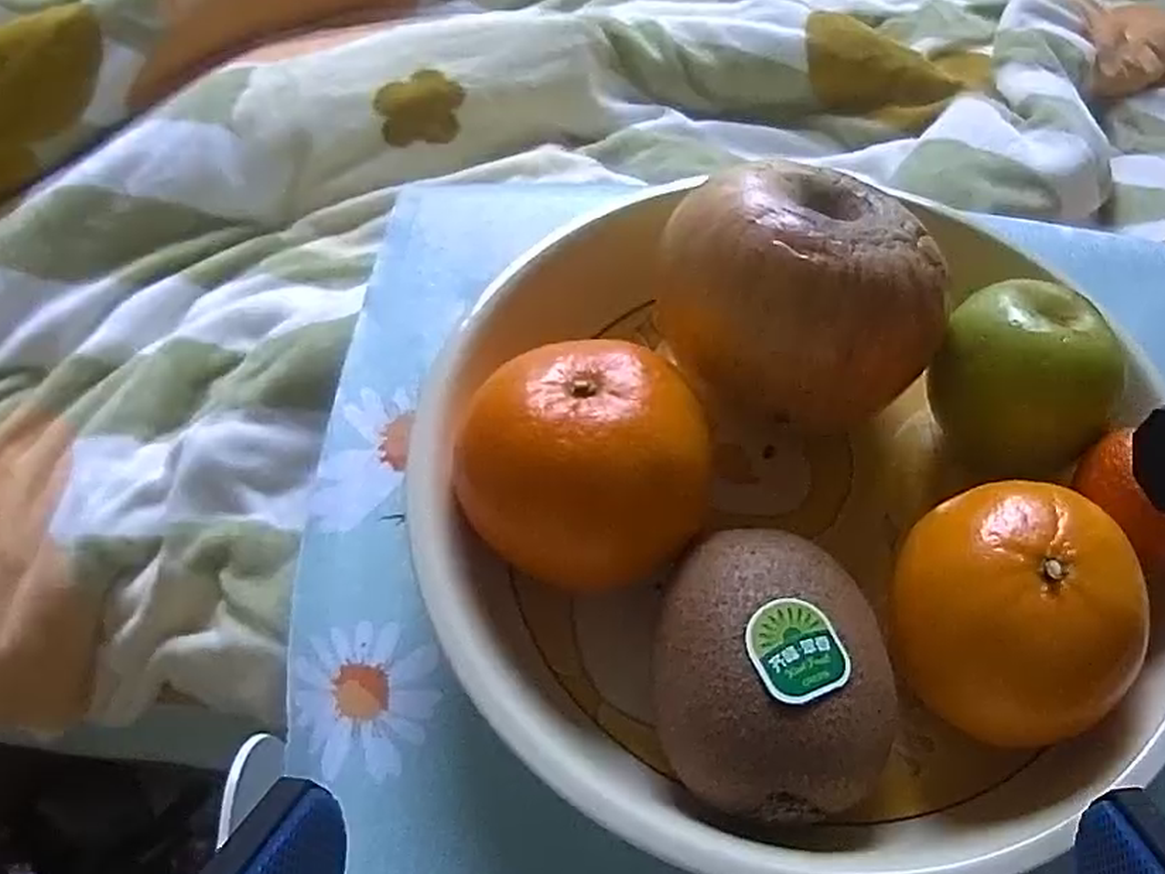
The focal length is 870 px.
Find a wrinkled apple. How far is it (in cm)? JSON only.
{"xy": [806, 290], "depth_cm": 17.9}
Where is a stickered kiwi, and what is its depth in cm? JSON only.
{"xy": [768, 671], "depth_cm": 15.8}
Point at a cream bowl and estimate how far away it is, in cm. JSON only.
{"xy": [833, 871], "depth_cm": 14.9}
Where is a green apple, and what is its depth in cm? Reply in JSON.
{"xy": [1025, 374], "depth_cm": 19.5}
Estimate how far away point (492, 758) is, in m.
0.19
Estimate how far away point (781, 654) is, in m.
0.16
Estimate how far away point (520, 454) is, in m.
0.17
